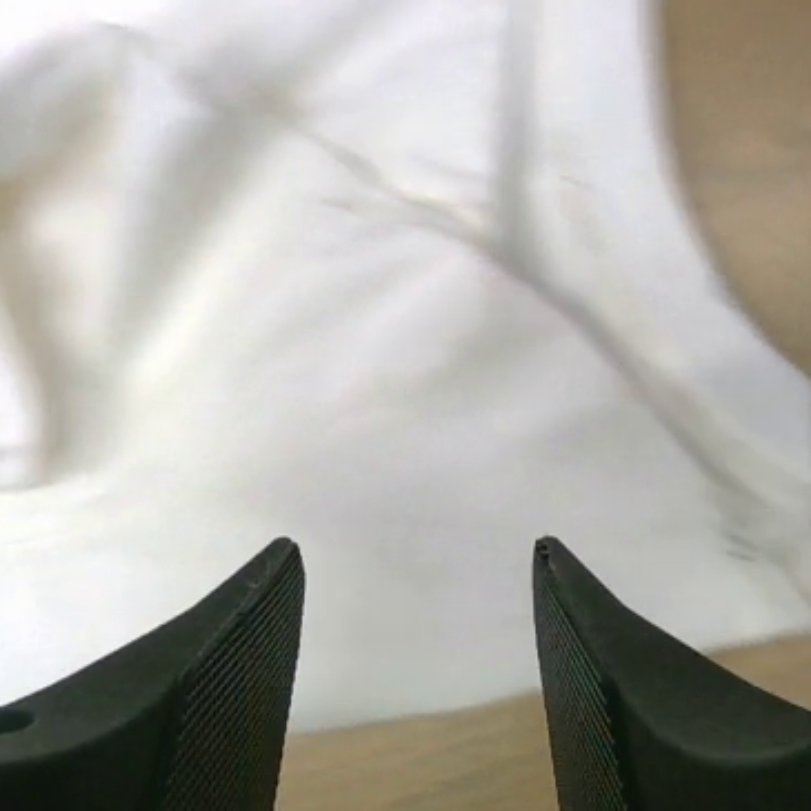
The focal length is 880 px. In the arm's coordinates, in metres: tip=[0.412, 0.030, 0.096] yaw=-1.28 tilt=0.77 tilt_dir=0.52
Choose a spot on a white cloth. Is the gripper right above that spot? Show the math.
White cloth: at (227, 227)
Where the gripper would land: (492, 477)
Error right in the image ≈ -0.071 m
Error up in the image ≈ 0.066 m
Image right, in the arm's axes = (cos(yaw), sin(yaw)) = (cos(-1.28), sin(-1.28)) = (0.287, -0.958)
Image up, in the arm's axes = (-sin(yaw), cos(yaw)) = (0.958, 0.287)
Move = error right × image right + error up × image up = -0.071 × (0.287, -0.958) + 0.066 × (0.958, 0.287) = (0.043, 0.087) m
New position = tip + move = (0.412, 0.030) + (0.043, 0.087) = (0.455, 0.117) m
Length of the move = √(0.043² + 0.087²) = 0.097 m
Lined up (within 0.02 m)? 0.097 ≥ 0.02, so no
